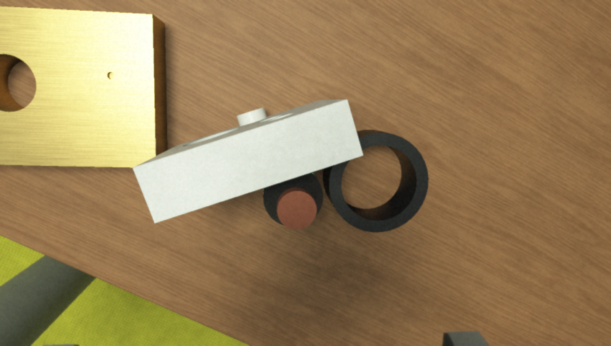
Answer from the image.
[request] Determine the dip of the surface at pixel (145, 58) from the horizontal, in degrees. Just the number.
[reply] 0
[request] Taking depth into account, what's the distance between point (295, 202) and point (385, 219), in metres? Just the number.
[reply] 0.14
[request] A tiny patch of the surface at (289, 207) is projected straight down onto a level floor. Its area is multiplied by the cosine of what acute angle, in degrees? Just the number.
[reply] 0
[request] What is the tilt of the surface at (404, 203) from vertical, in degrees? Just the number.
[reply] 1
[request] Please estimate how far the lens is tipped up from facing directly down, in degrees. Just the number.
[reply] 11
